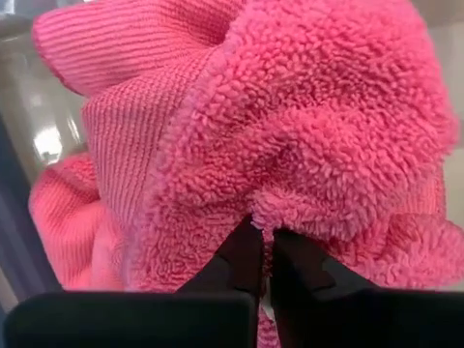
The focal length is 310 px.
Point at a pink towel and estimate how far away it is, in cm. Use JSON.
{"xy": [312, 126], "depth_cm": 8.6}
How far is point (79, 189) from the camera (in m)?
0.138
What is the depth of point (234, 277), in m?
0.064
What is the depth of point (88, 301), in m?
0.035
